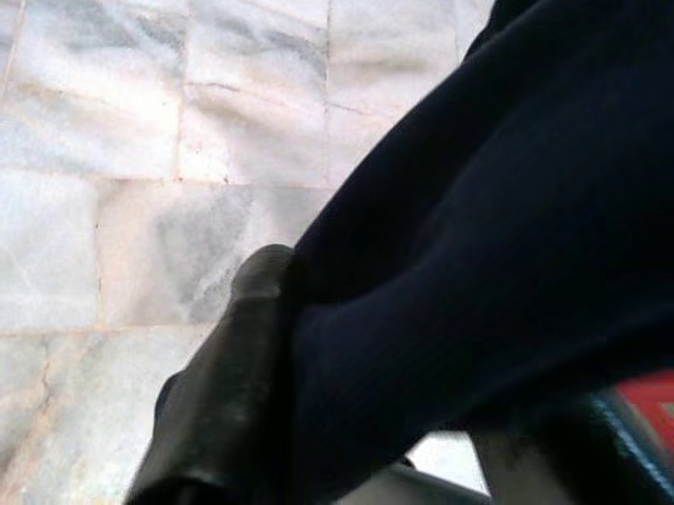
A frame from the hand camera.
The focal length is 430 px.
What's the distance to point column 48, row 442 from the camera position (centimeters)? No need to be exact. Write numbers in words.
Fifty-nine centimetres
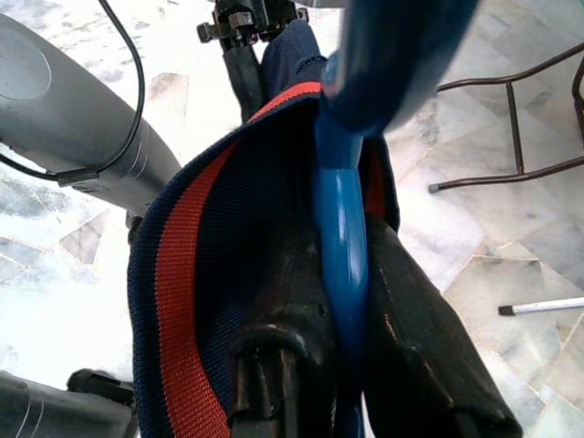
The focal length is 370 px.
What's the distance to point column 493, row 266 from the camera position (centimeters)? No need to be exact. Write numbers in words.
One hundred one centimetres
